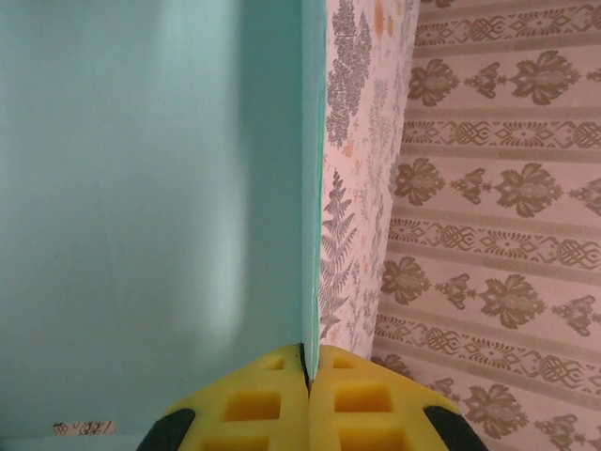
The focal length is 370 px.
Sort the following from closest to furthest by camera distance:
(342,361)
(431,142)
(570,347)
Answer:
(342,361)
(570,347)
(431,142)

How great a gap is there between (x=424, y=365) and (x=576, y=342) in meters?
0.18

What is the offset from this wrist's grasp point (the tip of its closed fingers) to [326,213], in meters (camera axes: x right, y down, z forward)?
(0.019, -0.045, 0.222)

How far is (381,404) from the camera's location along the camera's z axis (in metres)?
0.07

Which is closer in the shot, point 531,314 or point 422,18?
point 531,314

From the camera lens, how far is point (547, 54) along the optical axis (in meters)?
0.45

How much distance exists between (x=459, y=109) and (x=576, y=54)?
14.0cm

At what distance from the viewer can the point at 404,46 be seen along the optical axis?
0.45 metres

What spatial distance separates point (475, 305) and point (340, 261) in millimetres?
235

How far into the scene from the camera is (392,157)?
46.8 cm

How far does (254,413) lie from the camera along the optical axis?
0.07 metres

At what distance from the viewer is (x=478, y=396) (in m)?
0.47

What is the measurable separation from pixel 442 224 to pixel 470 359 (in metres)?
0.18

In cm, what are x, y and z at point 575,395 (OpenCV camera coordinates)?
(31.9, 19.9, 42.5)

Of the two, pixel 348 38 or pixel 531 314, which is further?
pixel 531 314

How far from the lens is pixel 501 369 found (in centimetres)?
46.0

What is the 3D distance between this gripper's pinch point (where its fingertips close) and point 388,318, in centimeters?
46.3

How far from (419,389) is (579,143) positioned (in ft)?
1.63

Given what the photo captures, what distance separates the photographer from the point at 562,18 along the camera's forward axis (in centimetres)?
44.9

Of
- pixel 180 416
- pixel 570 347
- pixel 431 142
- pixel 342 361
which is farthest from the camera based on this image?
pixel 431 142

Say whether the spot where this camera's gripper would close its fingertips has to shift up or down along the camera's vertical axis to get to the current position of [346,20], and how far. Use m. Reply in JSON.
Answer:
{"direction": "up", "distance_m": 0.206}

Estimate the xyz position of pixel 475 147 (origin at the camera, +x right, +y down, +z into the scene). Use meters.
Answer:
(0.230, -0.103, 0.487)

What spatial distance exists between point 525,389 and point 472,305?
0.11m

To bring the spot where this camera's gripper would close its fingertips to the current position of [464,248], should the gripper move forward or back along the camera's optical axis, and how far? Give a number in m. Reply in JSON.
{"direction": "forward", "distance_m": 0.394}

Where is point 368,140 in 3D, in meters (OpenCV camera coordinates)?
(0.068, -0.088, 0.383)

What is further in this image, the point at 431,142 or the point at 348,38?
the point at 431,142

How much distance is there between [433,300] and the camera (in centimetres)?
50.2
